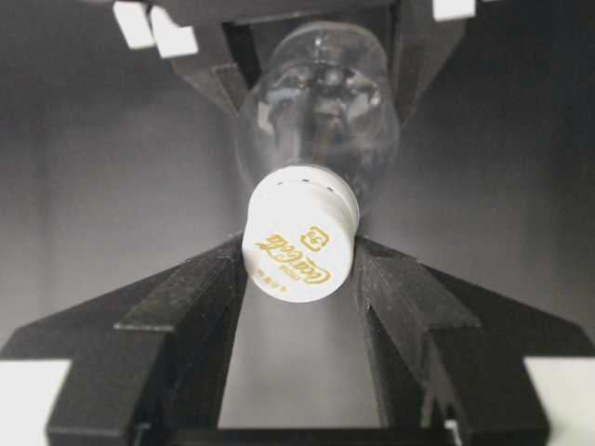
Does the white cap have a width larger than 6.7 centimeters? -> no
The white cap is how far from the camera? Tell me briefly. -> The z-distance from the camera to the white cap is 15.7 centimeters.
